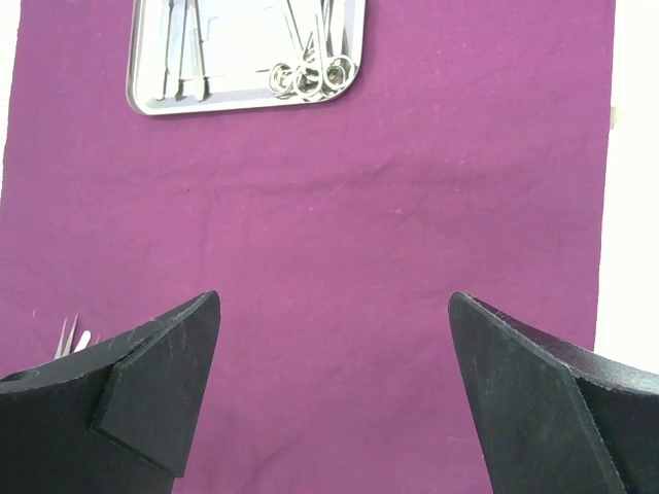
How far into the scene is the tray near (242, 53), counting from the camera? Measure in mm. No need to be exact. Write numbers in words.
Three hundred sixty-four millimetres

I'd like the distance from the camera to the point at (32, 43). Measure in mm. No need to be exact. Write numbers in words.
Four hundred sixty-nine millimetres

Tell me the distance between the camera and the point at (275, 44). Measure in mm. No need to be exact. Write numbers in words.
Three hundred fifty-two millimetres

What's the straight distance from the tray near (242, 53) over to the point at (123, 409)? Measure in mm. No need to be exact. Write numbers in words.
Three hundred fifty-six millimetres

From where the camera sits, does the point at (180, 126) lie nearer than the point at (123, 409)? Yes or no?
No

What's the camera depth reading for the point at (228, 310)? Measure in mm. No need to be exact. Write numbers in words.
Three hundred fifty-six millimetres

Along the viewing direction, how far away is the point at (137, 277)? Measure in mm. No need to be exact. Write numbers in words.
Three hundred ninety-four millimetres

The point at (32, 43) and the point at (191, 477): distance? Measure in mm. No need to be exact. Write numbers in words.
Five hundred eleven millimetres

